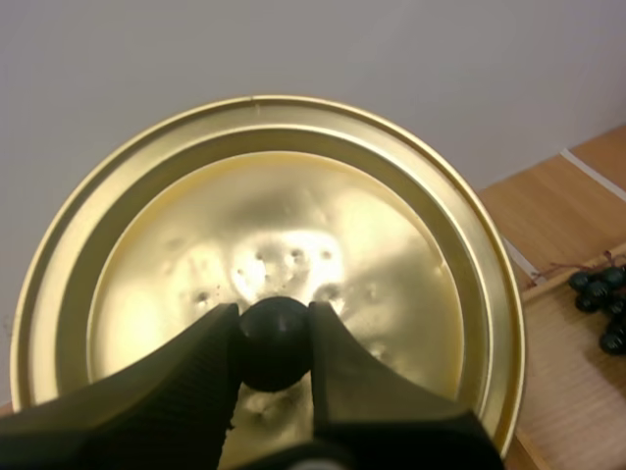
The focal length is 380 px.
Can you tell if the spot at (219, 178) is more than 0.07 m away from the camera?
Options: Yes | No
-> Yes
If I drew a straight line from the spot at (405, 330) to the broad ringed disc at (293, 216), how long would it be?
Options: 0.03 m | 0.06 m
-> 0.06 m
Judging from the image, how far is the spot at (219, 178) from the spot at (62, 151)?
Options: 0.28 m | 0.16 m | 0.09 m | 0.49 m
-> 0.16 m
0.08 m: is the broad ringed disc at (293, 216) farther than that from the camera?
Options: No | Yes
-> Yes
